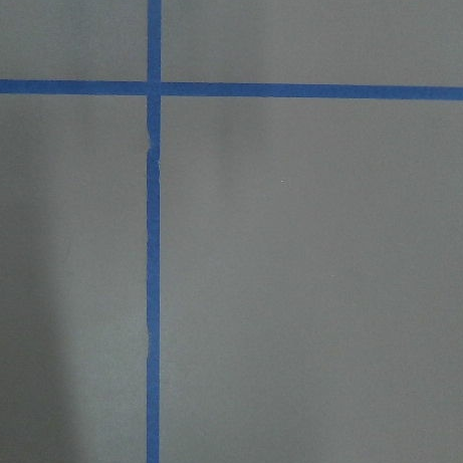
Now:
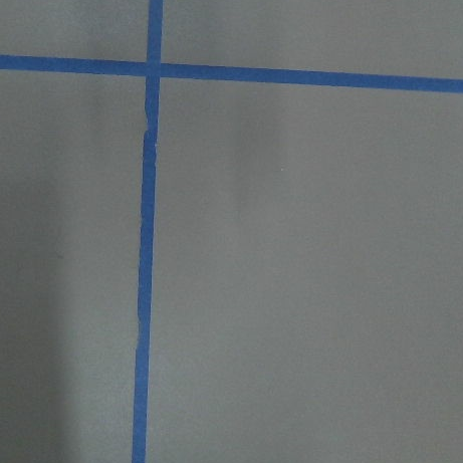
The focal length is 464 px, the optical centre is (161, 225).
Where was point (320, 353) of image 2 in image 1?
[322, 354]
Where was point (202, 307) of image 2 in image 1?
[208, 316]
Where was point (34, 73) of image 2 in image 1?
[37, 97]
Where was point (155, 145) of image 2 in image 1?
[158, 162]
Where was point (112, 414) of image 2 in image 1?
[126, 420]
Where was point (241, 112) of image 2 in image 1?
[240, 127]
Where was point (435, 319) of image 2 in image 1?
[430, 318]
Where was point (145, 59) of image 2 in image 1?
[145, 79]
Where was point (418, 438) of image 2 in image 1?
[415, 429]
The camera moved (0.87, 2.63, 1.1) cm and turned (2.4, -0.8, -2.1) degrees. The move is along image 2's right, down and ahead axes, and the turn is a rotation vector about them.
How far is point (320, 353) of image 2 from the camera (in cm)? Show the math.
In image 1: (322, 354)
Lens distortion: small
With the camera's turn undone = (322, 354) rotated by (-2.4, 0.8, 2.1) degrees = (326, 382)
Parallax in y = 382 - 353 = 29 px
Pixels from centre = 382 - 225 = 157 px
Depth = (focal length * move down - pixels from centre * move ahead) / parallax = (464 * 2.63 - 157 * 1.1) / 29 = (1220.32 - 172.7) / 29 = 1047.62 / 29 = 36.1 cm
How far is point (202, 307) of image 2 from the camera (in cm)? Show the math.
In image 1: (208, 316)
Lens distortion: small
With the camera's turn undone = (208, 316) rotated by (-2.4, 0.8, 2.1) degrees = (211, 338)
Parallax in y = 338 - 307 = 31 px
Pixels from centre = 338 - 225 = 113 px
Depth = (focal length * move down - pixels from centre * move ahead) / parallax = (464 * 2.63 - 113 * 1.1) / 31 = (1220.32 - 124.3) / 31 = 1096.02 / 31 = 35.4 cm
